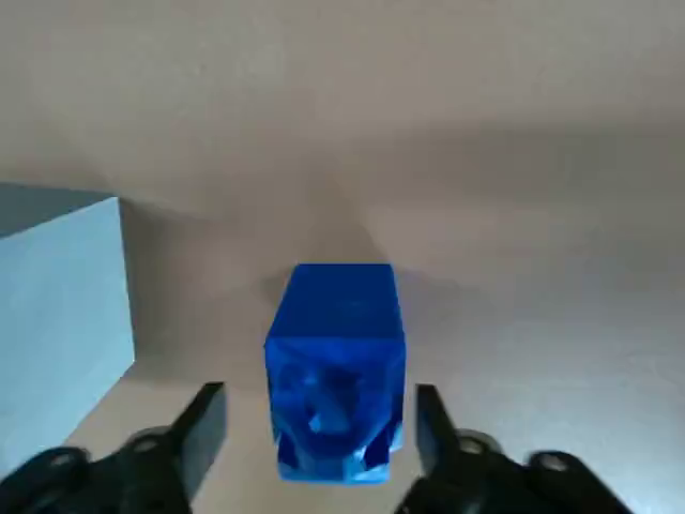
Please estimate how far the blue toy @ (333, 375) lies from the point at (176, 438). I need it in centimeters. A string stretched from the blue toy @ (333, 375) to the point at (176, 438) would measure 4.5 centimetres.
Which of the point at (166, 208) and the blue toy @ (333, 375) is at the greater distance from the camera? As for the point at (166, 208) and the blue toy @ (333, 375), the farther away is the point at (166, 208).
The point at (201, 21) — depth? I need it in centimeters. The point at (201, 21) has a depth from the camera of 16.0 centimetres.
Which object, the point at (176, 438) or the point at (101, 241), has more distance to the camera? Of the point at (176, 438) and the point at (101, 241), the more remote from the camera is the point at (101, 241).
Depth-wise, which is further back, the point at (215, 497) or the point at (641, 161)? When the point at (215, 497) and the point at (641, 161) are compared by camera distance, the farther is the point at (215, 497).
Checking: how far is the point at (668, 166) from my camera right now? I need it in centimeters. The point at (668, 166) has a depth from the camera of 17.1 centimetres.
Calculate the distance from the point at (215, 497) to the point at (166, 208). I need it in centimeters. In the real scene, the point at (215, 497) and the point at (166, 208) are separated by 17.7 centimetres, point to point.
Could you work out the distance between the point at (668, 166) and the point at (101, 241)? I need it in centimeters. The vector from the point at (668, 166) to the point at (101, 241) has a length of 24.2 centimetres.
